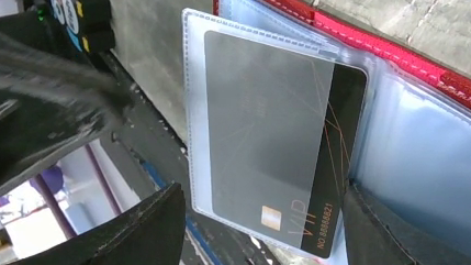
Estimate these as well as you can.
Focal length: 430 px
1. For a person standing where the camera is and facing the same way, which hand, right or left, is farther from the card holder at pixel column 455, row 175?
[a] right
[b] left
b
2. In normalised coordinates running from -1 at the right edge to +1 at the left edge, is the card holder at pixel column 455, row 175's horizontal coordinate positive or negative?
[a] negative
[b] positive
a
